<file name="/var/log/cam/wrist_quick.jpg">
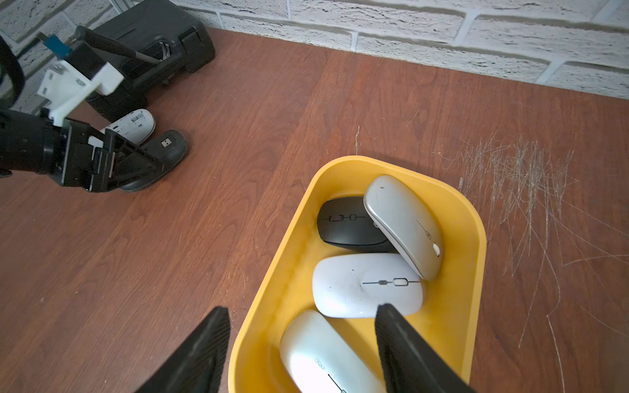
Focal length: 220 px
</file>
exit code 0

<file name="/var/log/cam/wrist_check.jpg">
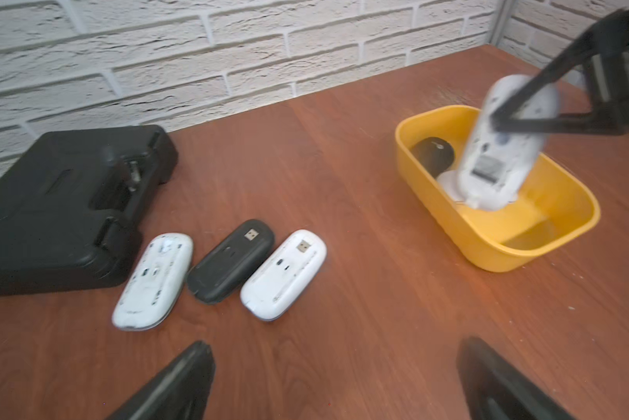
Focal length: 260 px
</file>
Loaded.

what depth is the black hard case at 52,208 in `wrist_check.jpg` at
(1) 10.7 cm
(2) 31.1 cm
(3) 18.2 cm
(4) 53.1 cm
2
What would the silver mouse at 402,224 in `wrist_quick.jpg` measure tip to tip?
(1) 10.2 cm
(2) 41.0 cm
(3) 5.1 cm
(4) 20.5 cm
1
